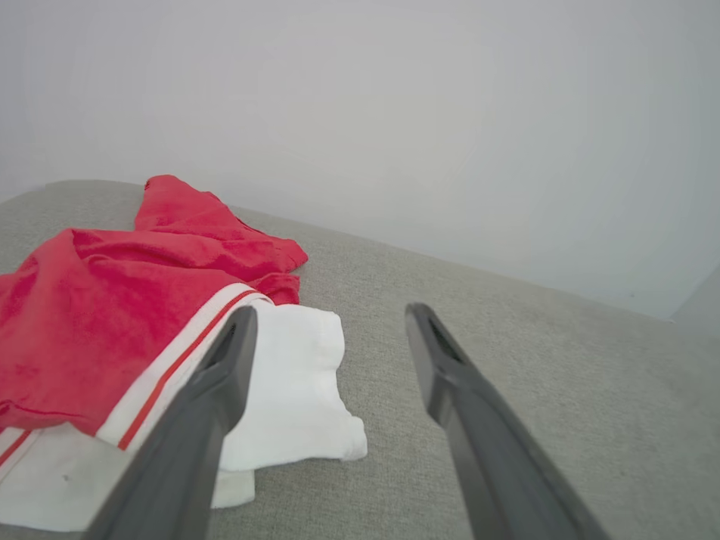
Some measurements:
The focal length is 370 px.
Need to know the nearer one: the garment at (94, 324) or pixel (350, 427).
The garment at (94, 324).

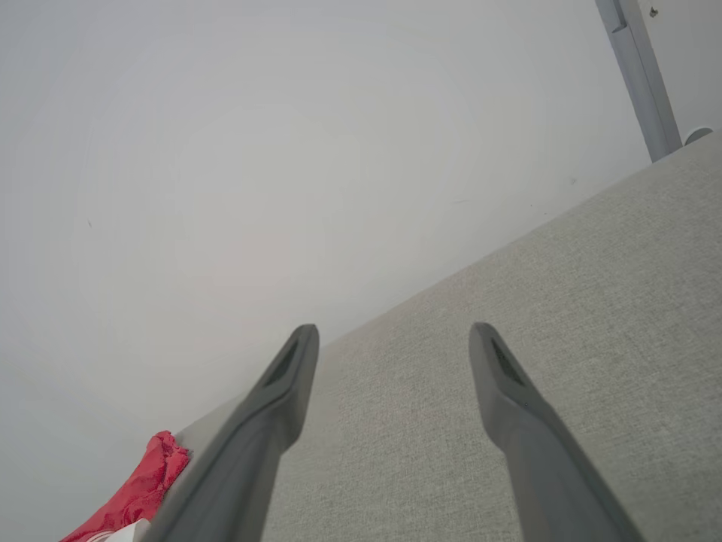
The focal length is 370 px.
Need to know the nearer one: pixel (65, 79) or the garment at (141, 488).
The garment at (141, 488).

